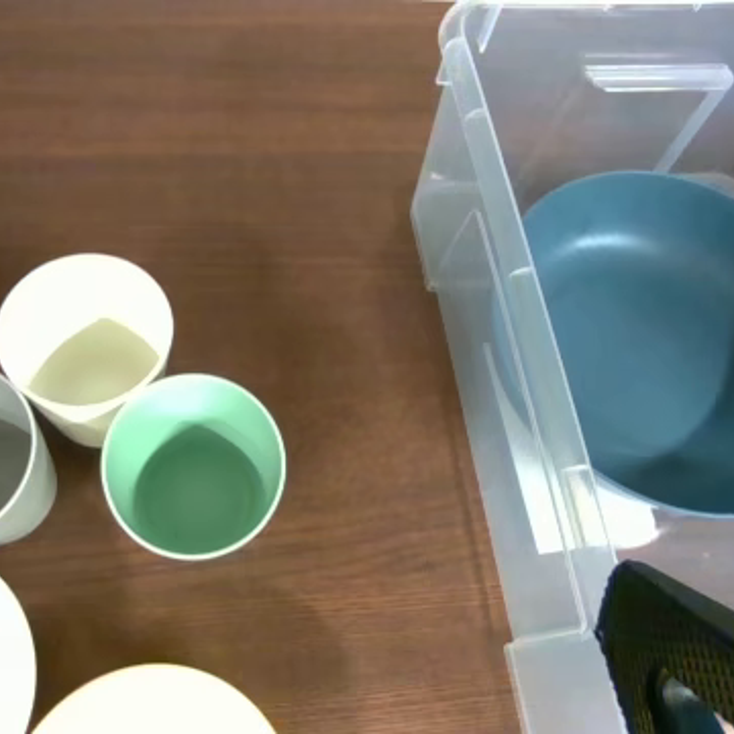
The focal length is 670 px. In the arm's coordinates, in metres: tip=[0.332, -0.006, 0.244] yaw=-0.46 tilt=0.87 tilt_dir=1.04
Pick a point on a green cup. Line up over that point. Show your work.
Green cup: at (194, 457)
Where the gripper would land: (247, 639)
Offset right in the picture ≈ -0.031 m
Offset up in the picture ≈ 0.090 m
Picture right, in the arm's axes = (cos(yaw), sin(yaw)) = (cos(-0.46), sin(-0.46)) = (0.896, -0.444)
Picture up, in the arm's axes = (-sin(yaw), cos(yaw)) = (0.444, 0.896)
Move = offset right * picture right + offset up * picture up = -0.031 * (0.896, -0.444) + 0.090 * (0.444, 0.896) = (0.012, 0.094) m
New position = tip + move = (0.332, -0.006) + (0.012, 0.094) = (0.344, 0.088) m
Distance to move = sqrt(0.012^2 + 0.094^2) = 0.095 m
Lined up before moving (within 0.02 m)? 0.095 >= 0.02, so no
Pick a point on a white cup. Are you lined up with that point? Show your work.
White cup: at (84, 317)
Where the gripper would land: (247, 639)
Offset right in the picture ≈ -0.089 m
Offset up in the picture ≈ 0.153 m
Picture right, in the arm's axes = (cos(yaw), sin(yaw)) = (cos(-0.46), sin(-0.46)) = (0.896, -0.444)
Picture up, in the arm's axes = (-sin(yaw), cos(yaw)) = (0.444, 0.896)
Move = offset right * picture right + offset up * picture up = -0.089 * (0.896, -0.444) + 0.153 * (0.444, 0.896) = (-0.012, 0.177) m
New position = tip + move = (0.332, -0.006) + (-0.012, 0.177) = (0.320, 0.171) m
Distance to move = sqrt((-0.012)^2 + 0.177^2) = 0.177 m
Lined up (within 0.02 m)? 0.177 >= 0.02, so no
